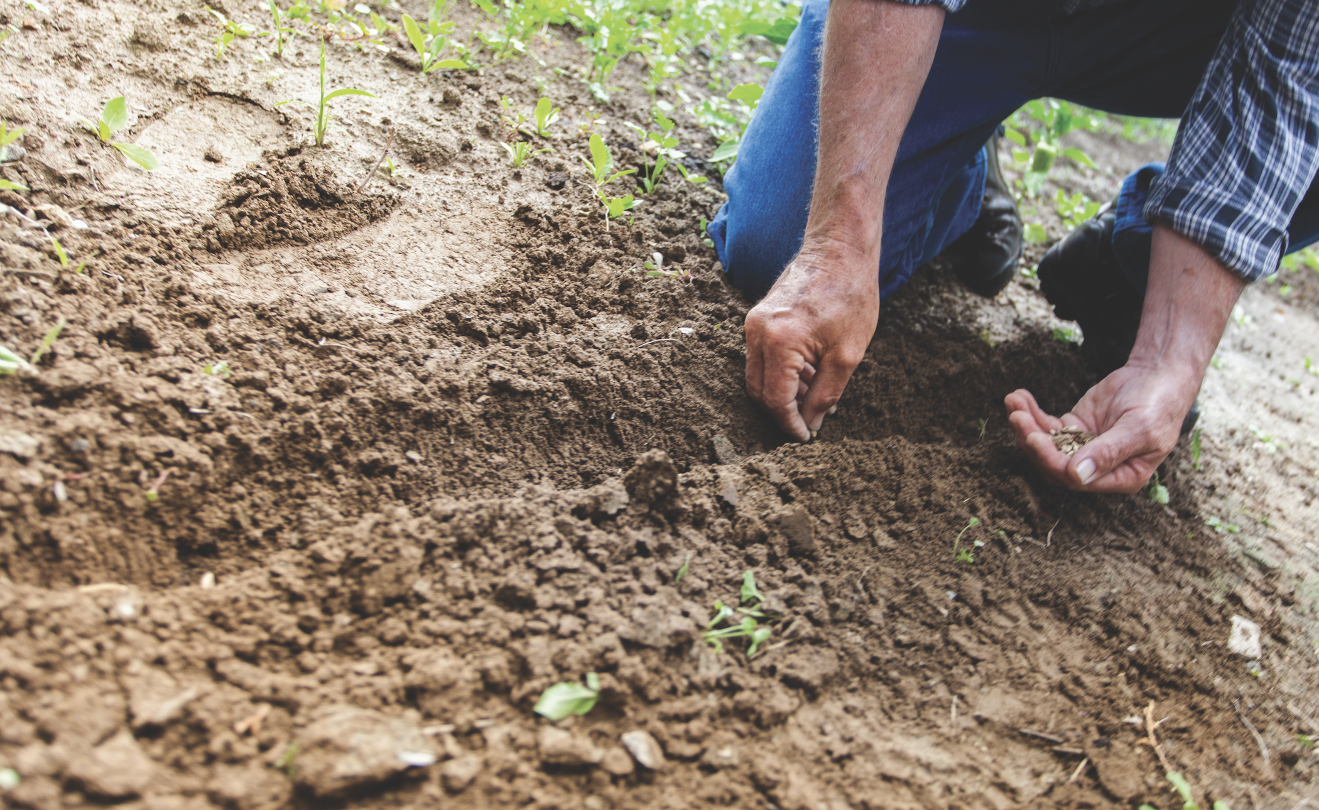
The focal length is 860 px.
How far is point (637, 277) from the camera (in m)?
0.65
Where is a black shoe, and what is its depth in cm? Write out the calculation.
Pixel: (1096, 296)
Endpoints: (1070, 235), (1183, 433)
Apparent size = sqrt((1183 - 1070)^2 + (433 - 235)^2) = 228 px
True size: about 20.2 cm
Distance from the camera = focal length * true size / apparent size = 860 * 20.2 / 228 = 76.2 cm
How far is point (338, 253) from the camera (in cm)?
59.0
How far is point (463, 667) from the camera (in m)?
0.40
